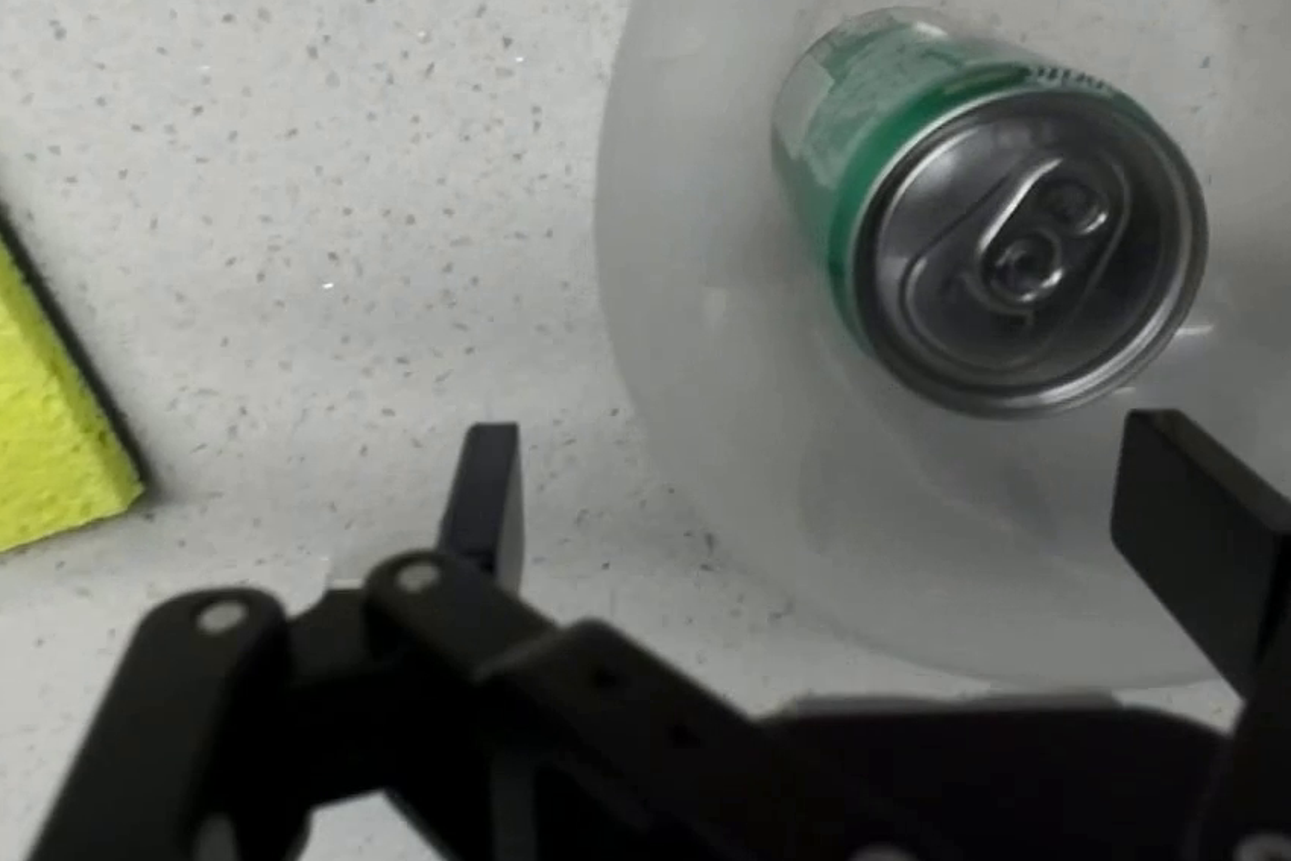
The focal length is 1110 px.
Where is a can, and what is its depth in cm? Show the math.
Position in the image: (989, 182)
Endpoints: (909, 385), (1041, 58)
Apparent size = √((1041 - 909)² + (385 - 58)²) = 353 px
Real size ≈ 5.8 cm
Depth = focal length · real size / apparent size = 1110 · 5.8 / 353 = 18.2 cm
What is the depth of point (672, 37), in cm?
26.1
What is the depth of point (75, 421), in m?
0.281
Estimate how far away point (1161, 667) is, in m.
0.299
